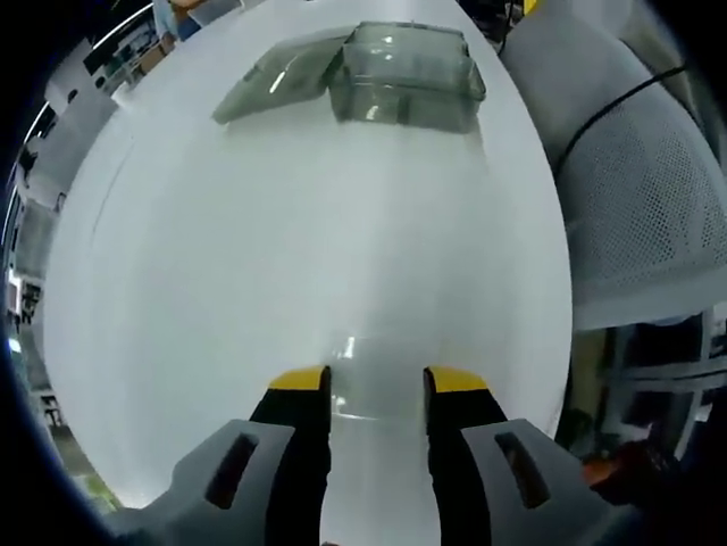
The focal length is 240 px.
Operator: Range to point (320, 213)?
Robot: 15.3 centimetres.
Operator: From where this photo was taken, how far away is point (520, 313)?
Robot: 13.3 centimetres.
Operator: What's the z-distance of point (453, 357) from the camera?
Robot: 12.7 centimetres.
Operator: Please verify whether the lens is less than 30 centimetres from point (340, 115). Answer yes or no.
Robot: Yes.
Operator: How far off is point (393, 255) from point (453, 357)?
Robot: 7.1 centimetres.
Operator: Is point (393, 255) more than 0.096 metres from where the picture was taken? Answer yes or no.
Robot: Yes.
